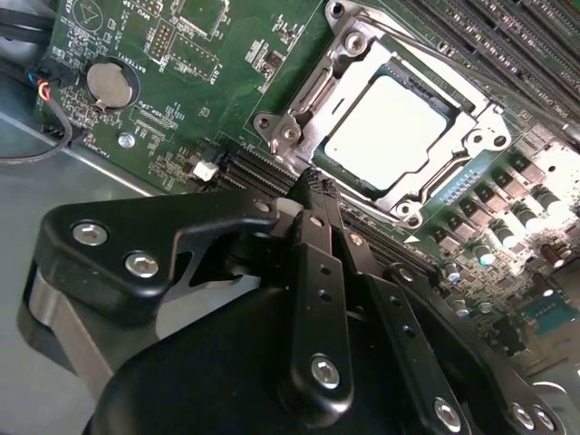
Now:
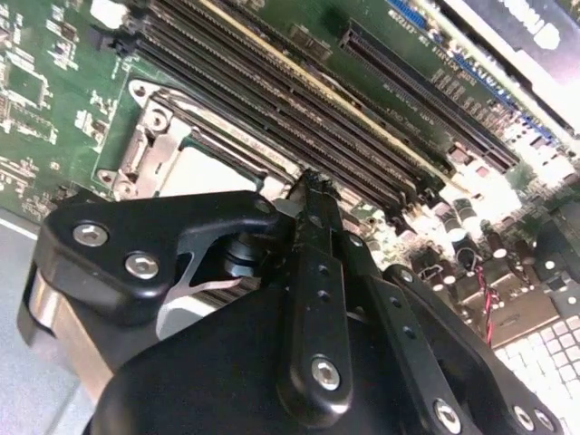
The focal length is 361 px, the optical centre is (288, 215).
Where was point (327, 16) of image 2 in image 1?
out of view
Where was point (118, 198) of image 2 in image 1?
[273, 149]
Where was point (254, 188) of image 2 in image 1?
[443, 127]
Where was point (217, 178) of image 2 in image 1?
[404, 115]
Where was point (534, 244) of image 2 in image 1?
out of view
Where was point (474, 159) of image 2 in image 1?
out of view
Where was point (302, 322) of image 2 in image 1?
on the gripper
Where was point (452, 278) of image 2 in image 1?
out of view
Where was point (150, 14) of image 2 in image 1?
out of view
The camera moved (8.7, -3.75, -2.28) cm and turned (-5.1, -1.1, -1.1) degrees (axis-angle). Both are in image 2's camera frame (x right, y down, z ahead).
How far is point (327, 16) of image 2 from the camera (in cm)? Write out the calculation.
Same point in image 1: out of view, so can't triangulate
Estimated depth ~ 13.0 cm
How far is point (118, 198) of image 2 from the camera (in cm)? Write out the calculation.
Same point in image 1: (273, 149)
Lens distortion: small
Corrected for the turn = (273, 149) rotated by (5.1, 1.1, 1.1) degrees = (281, 115)
Disparity in x = 281 - 118 = 163 px
Pixels from centre = 281 - 288 = -7 px
Depth = (focal length * move right - pixels from centre * move ahead) / disparity = (361 * 8.7 - (-7) * (-2.28)) / 163 = (3140.7 - 15.96) / 163 = 3124.74 / 163 = 19.2 cm
